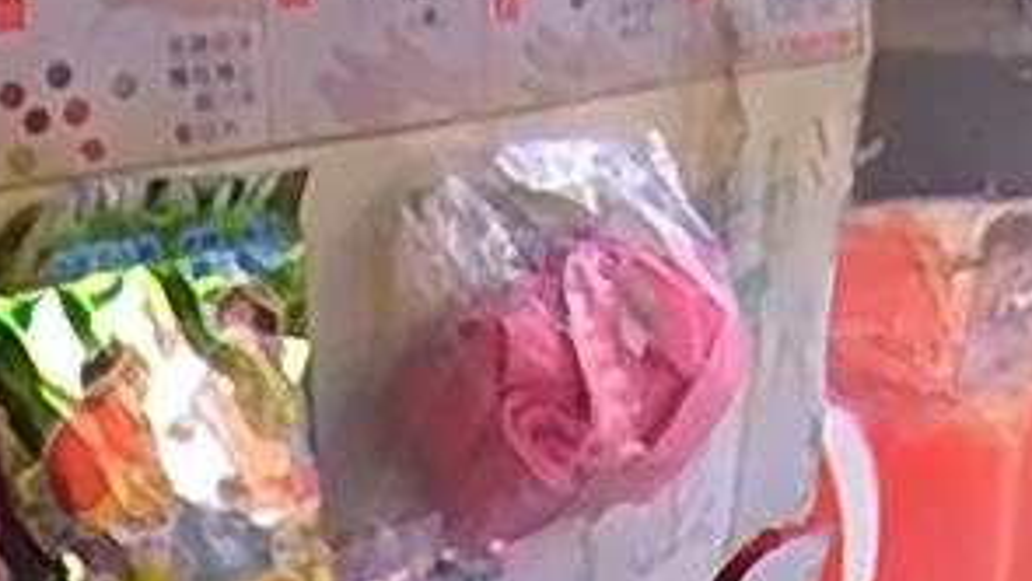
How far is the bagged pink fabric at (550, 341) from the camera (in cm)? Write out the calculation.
Edge pixels: (519, 141), (519, 540)
Physical size ≈ 8.1 cm
Size in pixels = 540 − 141 = 399 px
Focal length ≈ 1980 px
Distance = focal length × physical size / size in pixels = 1980 × 8.1 / 399 = 40.2 cm
